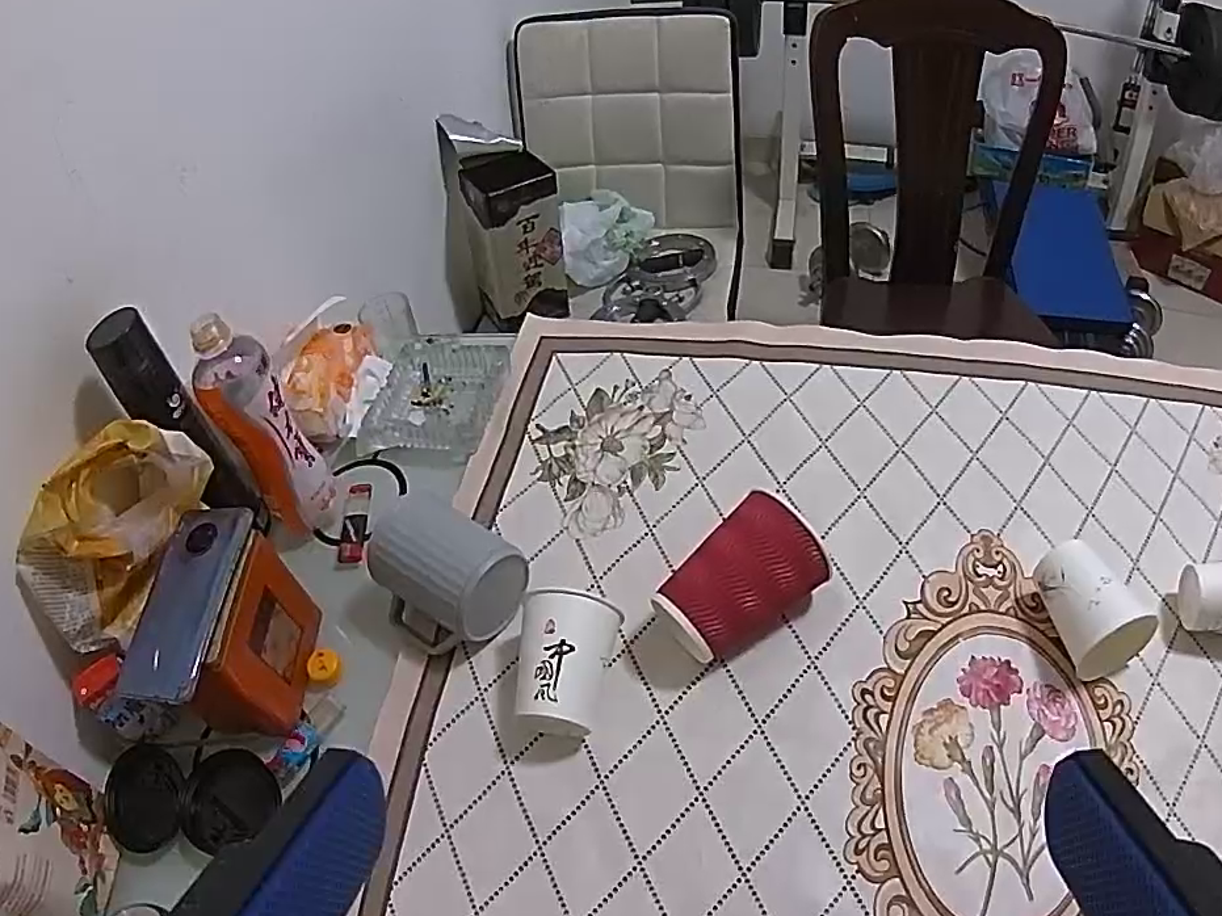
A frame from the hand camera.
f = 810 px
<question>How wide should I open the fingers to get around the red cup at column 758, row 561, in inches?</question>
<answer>3.1 in</answer>
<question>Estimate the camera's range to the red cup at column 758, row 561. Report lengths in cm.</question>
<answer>55.9 cm</answer>
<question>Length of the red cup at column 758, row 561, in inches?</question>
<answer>4.7 in</answer>
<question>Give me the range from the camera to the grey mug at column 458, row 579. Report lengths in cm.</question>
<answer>55.5 cm</answer>
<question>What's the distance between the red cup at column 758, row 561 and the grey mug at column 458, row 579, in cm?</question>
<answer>21.3 cm</answer>
